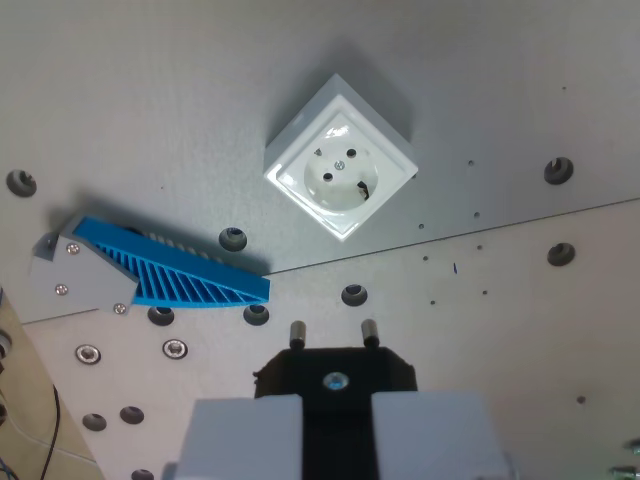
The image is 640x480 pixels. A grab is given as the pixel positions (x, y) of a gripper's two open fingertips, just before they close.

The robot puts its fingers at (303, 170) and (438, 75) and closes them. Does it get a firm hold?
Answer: No

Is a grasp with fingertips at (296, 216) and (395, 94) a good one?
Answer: Yes

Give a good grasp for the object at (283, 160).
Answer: [[290, 202], [388, 100]]

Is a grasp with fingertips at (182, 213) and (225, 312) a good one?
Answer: Yes

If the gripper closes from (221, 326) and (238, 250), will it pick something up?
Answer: No

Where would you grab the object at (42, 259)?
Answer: [[94, 189], [158, 308]]

